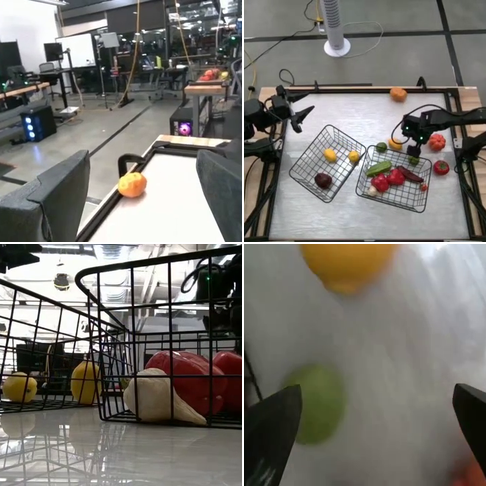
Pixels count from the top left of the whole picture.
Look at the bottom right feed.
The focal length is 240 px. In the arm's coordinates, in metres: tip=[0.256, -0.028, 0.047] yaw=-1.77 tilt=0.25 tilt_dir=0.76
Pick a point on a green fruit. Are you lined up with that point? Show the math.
Green fruit: pixel (312, 401)
Where the gripper would land: (387, 367)
Offset right in the image: about -0.053 m
Offset up in the image: about -0.028 m
Image right, in the arm's axes = (cos(yaw), sin(yaw)) = (cos(-1.77), sin(-1.77)) = (-0.198, -0.980)
Image up, in the arm's axes = (-sin(yaw), cos(yaw)) = (0.980, -0.198)
Move = offset right * image right + offset up * image up = -0.053 * (-0.198, -0.980) + (-0.028) * (0.980, -0.198) = (-0.017, 0.057) m
New position = tip + move = (0.256, -0.028) + (-0.017, 0.057) = (0.239, 0.029) m
Distance to move = sqrt((-0.017)^2 + 0.057^2) = 0.059 m
Lined up (within 0.02 m)? 0.059 >= 0.02, so no
